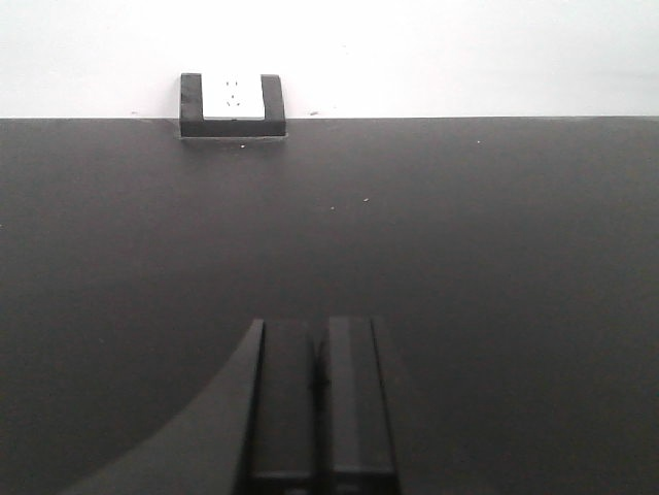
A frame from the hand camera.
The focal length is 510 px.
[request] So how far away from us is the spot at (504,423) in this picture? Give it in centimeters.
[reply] around 29.8 centimeters
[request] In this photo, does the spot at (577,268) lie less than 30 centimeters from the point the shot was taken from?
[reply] no
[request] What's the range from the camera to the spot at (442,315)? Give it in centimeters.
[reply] around 38.7 centimeters
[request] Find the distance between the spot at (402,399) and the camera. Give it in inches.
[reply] around 3.6 inches
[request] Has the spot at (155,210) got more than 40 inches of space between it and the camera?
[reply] no
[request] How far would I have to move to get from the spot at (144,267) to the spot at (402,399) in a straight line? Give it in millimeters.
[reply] around 368 millimeters
